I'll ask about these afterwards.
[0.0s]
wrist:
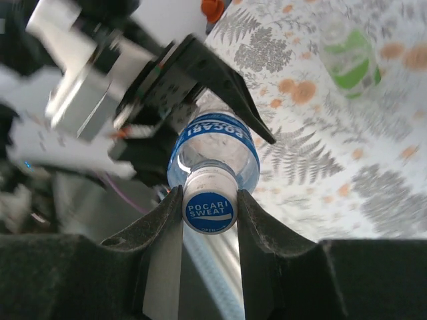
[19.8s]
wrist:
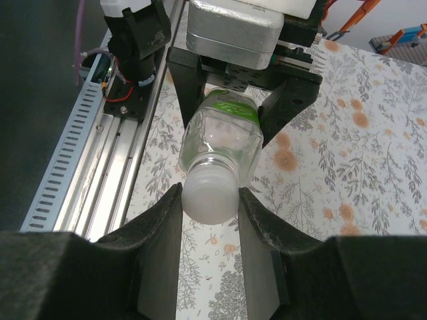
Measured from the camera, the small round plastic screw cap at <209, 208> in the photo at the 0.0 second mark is 0.11m away.
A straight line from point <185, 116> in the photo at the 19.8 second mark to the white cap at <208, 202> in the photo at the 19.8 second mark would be 0.10m long.
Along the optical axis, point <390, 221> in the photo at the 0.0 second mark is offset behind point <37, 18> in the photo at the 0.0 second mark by 0.22m.
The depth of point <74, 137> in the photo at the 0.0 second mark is 0.15m.
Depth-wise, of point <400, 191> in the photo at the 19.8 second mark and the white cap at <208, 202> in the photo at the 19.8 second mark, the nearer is the white cap at <208, 202> in the photo at the 19.8 second mark.
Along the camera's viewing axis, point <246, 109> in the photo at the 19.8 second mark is 0.20m out.
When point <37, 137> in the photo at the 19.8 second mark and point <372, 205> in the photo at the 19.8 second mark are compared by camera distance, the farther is point <372, 205> in the photo at the 19.8 second mark.
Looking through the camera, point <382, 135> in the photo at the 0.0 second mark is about 0.38m away.
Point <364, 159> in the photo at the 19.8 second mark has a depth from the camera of 0.53m.
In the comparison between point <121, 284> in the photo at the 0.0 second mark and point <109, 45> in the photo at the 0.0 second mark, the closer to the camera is point <121, 284> in the photo at the 0.0 second mark.
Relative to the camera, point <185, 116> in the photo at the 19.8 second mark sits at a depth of 0.22m.
